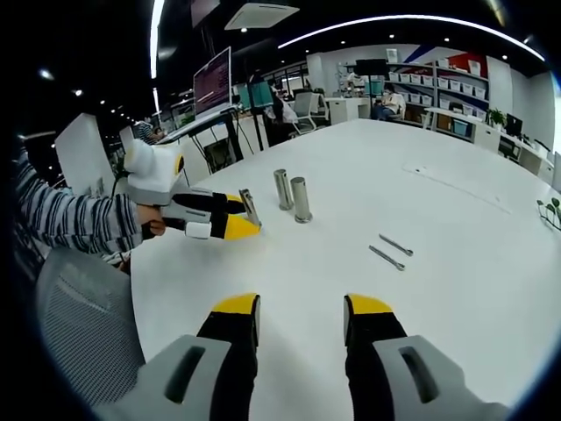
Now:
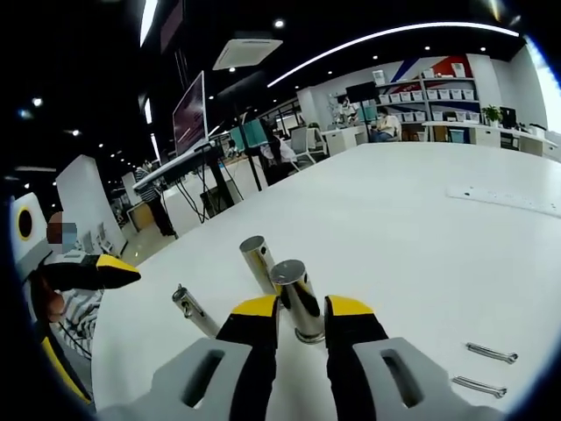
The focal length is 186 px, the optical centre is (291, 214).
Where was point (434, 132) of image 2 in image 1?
[437, 118]
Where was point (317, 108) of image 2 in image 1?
[325, 73]
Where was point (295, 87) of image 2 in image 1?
[306, 51]
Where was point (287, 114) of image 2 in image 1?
[293, 75]
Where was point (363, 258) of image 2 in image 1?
[334, 192]
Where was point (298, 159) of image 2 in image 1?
[299, 121]
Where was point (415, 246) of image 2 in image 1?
[365, 191]
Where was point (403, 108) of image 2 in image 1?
[411, 89]
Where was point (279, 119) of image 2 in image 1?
[284, 79]
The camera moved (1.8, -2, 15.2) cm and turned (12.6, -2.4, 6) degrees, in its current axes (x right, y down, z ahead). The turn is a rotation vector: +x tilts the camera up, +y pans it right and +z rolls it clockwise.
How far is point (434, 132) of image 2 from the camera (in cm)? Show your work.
In image 1: (437, 118)
Lens distortion: too large to triangulate
Depth by eye ≈ 306.2 cm
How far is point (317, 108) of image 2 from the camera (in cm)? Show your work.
In image 1: (325, 73)
Lens distortion: too large to triangulate
Depth by eye ≈ 528.4 cm
